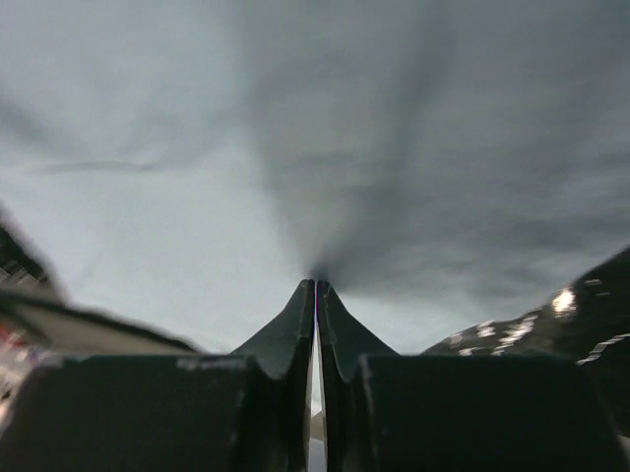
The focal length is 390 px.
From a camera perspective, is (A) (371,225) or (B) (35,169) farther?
(B) (35,169)

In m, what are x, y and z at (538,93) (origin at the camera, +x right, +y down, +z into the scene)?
(0.046, -0.031, 0.080)

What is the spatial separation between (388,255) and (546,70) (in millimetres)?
72

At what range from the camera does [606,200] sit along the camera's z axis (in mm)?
92

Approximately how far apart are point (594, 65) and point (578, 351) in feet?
0.348

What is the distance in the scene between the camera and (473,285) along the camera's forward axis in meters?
0.129

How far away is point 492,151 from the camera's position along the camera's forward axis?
0.305 ft

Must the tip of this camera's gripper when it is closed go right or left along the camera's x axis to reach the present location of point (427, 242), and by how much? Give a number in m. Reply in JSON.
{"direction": "right", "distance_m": 0.036}

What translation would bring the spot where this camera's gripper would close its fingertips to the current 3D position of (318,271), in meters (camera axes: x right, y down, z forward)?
(0.002, -0.007, 0.003)

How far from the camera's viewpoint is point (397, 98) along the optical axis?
3.58 inches

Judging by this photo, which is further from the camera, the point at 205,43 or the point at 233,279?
the point at 233,279

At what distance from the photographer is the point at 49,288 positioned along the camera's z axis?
28.0cm

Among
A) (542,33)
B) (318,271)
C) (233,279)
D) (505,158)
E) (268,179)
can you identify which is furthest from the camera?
(233,279)

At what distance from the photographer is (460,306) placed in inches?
5.49

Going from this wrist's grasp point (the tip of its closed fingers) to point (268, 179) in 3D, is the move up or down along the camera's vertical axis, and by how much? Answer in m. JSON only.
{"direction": "up", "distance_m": 0.039}

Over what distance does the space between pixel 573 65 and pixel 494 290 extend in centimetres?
7.5

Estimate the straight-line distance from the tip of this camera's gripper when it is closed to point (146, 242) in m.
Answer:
0.087

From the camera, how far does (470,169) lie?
0.323 feet

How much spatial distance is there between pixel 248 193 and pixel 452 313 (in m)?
0.087

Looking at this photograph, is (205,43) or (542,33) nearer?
(542,33)

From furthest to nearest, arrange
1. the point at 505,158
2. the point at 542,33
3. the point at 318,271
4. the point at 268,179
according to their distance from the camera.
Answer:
1. the point at 318,271
2. the point at 268,179
3. the point at 505,158
4. the point at 542,33

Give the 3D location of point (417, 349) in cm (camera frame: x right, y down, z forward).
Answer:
(4.4, 4.9, 17.1)

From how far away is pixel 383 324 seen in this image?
165 millimetres

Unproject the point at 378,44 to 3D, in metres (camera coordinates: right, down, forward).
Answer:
(0.013, -0.042, 0.083)

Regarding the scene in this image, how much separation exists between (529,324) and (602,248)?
0.043 meters

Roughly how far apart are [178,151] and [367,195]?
0.211ft

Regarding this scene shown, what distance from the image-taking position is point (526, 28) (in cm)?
7.1
